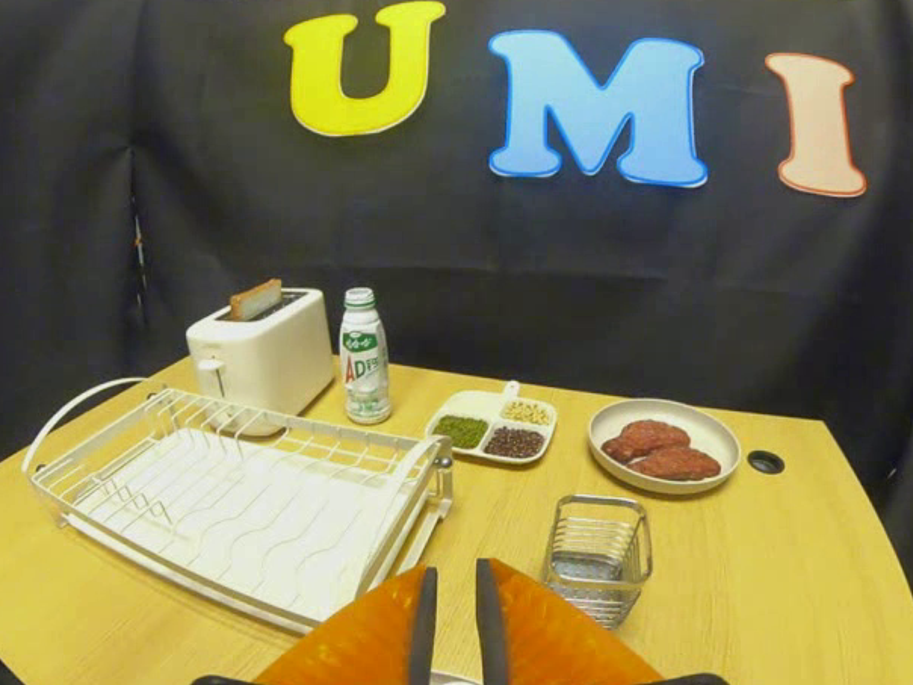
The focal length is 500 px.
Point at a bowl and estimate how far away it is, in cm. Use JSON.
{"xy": [603, 437], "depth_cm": 62.0}
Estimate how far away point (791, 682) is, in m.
0.248
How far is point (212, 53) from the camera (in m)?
0.701
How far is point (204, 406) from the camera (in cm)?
57.1
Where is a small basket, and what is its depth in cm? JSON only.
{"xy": [596, 557], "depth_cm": 38.9}
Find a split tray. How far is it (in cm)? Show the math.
Position in the image: (493, 425)
Opposite edges: (437, 410), (553, 433)
Size in pixels = √((553 − 437)² + (433 − 410)²) = 118 px
True size ≈ 16.0 cm
Distance from the camera = focal length × true size ÷ size in pixels = 500 × 16.0 ÷ 118 = 67.8 cm
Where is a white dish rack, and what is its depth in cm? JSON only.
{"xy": [239, 511], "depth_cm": 45.2}
